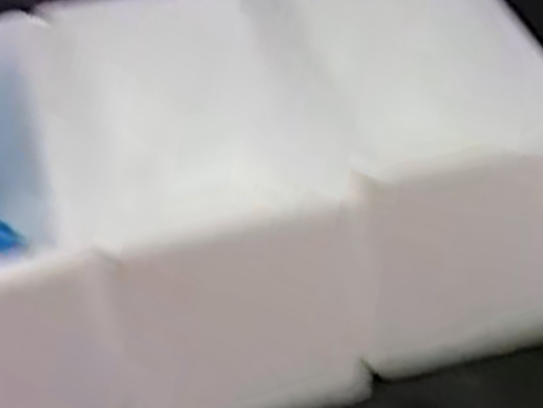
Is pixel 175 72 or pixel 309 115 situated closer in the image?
pixel 309 115

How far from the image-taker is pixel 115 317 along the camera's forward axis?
0.60m

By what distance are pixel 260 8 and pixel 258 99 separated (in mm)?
76

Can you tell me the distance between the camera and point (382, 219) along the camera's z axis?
23.51 inches

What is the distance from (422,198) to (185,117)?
0.463 ft

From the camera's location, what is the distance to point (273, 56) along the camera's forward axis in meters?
0.66

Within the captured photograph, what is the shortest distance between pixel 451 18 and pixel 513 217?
159mm

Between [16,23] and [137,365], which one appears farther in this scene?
[16,23]

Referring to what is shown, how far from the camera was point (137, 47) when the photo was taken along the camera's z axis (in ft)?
2.34

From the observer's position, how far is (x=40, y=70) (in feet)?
2.30

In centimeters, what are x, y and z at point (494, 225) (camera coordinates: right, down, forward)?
(10.9, 1.1, 59.8)

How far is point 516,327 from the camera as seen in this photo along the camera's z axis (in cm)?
66.7

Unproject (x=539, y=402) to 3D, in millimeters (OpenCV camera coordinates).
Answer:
(140, 104, 639)

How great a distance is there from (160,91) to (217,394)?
0.577ft

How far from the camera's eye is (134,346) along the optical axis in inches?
23.94

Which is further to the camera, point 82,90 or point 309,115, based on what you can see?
point 82,90

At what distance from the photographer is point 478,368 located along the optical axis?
25.76 inches

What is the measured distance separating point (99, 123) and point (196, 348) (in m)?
0.15

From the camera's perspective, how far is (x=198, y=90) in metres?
0.67

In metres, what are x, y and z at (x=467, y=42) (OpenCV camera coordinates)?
(0.109, -0.090, 0.678)

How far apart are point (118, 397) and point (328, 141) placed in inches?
6.60
